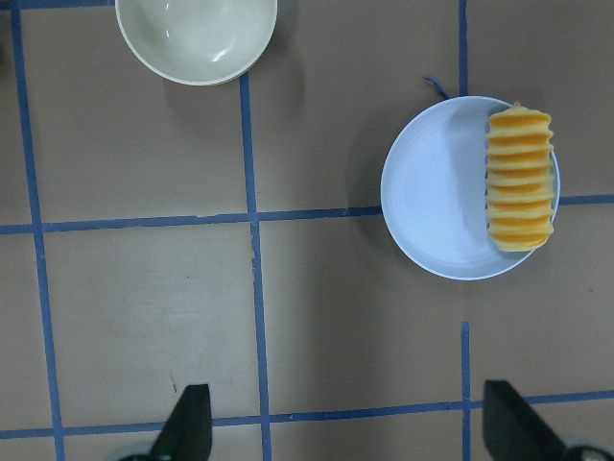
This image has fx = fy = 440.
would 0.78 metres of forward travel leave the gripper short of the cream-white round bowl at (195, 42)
no
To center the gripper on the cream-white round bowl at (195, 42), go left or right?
left
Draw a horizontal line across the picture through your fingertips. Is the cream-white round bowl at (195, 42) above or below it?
above
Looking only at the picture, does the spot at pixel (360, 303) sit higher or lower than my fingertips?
higher
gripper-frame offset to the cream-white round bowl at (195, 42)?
left 0.138 metres, up 0.224 metres, forward 0.345 metres
